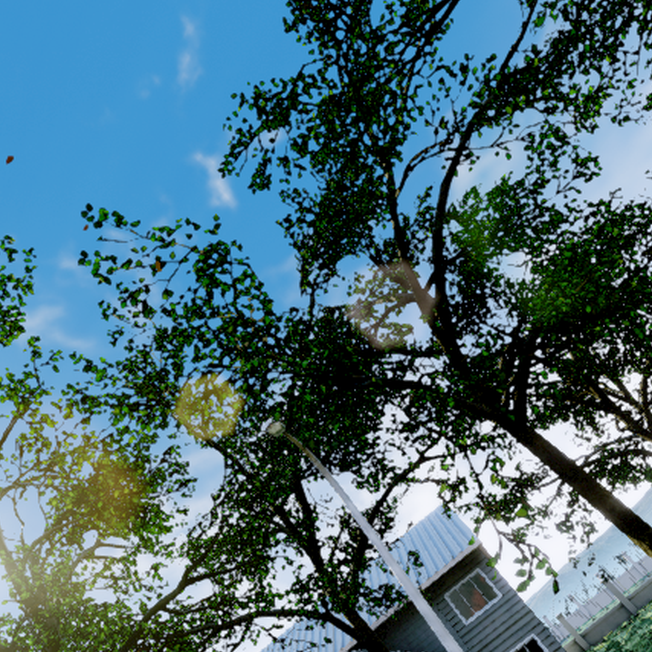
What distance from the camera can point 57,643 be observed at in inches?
481

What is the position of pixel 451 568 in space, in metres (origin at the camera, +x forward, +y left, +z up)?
(21.39, -5.47, -10.84)

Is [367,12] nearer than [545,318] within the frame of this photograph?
No

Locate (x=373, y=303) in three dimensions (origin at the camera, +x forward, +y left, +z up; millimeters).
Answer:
(16048, -1451, 661)

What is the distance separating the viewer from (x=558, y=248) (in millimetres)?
13455

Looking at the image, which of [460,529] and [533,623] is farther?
[460,529]

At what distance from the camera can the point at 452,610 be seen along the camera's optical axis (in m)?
20.8

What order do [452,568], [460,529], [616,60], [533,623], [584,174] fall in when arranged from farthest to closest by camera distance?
[460,529] → [452,568] → [533,623] → [584,174] → [616,60]

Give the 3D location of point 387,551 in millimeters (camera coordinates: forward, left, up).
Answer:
(10122, -1259, -4815)

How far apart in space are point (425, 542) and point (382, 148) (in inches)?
869

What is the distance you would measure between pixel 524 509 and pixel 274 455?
879 centimetres

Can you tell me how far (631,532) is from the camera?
9723 mm

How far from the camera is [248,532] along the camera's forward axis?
1720 centimetres

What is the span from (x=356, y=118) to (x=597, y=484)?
864 cm

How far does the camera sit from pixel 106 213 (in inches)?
249

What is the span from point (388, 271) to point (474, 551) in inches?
574

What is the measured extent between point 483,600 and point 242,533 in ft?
36.3

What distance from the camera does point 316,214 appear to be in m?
8.32

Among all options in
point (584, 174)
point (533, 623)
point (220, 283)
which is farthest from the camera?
point (533, 623)

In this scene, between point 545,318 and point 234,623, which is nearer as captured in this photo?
point 545,318

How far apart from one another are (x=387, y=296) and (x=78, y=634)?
38.6 ft

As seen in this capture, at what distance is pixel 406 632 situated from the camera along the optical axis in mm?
20871

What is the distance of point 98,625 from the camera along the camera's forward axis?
10.9 metres
